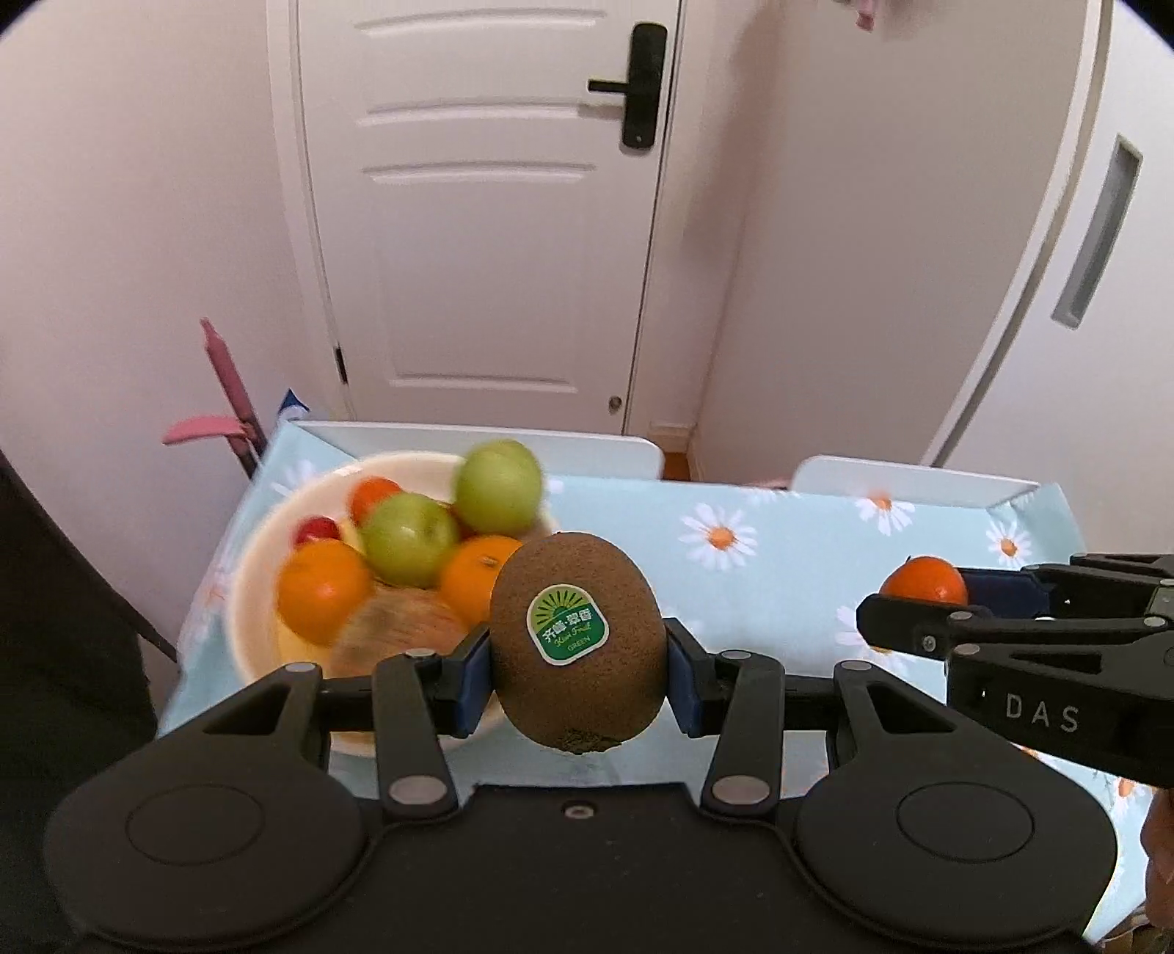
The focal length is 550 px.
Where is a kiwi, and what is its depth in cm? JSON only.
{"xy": [577, 630], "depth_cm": 12.7}
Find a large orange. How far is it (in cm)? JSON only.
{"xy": [323, 581], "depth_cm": 26.6}
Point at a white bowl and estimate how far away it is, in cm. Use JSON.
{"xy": [258, 647], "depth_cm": 26.5}
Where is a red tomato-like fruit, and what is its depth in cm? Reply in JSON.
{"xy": [927, 577], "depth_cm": 16.0}
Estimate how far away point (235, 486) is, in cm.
97.9
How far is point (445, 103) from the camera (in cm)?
85.6
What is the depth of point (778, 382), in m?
0.888
